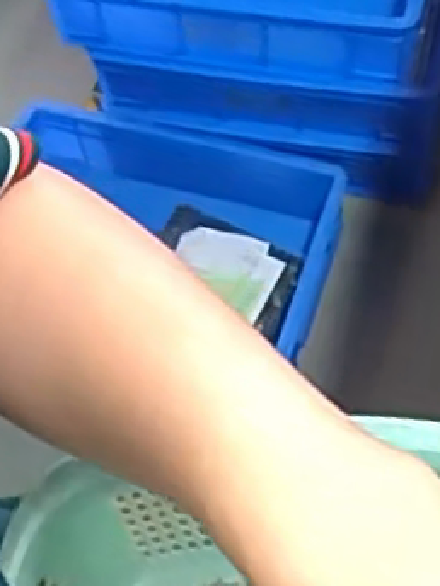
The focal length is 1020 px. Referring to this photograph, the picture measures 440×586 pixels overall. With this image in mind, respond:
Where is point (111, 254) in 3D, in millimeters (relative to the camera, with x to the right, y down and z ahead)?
(-34, -13, 326)

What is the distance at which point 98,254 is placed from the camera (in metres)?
0.325

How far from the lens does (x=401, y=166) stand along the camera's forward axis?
115.9cm

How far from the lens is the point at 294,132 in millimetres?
1161

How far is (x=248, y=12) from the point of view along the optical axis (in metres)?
1.007

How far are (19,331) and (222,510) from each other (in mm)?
90

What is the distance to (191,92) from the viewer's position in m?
1.146

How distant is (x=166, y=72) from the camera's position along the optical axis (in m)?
1.126

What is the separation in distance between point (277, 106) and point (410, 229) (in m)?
0.203

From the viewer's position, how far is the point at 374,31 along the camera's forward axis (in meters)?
0.992

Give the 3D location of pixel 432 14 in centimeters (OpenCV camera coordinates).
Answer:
(25.0, -32.6, 116.0)

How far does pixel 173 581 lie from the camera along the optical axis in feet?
1.436

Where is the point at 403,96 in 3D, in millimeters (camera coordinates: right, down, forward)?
(194, -208, 1060)

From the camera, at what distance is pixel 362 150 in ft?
3.804
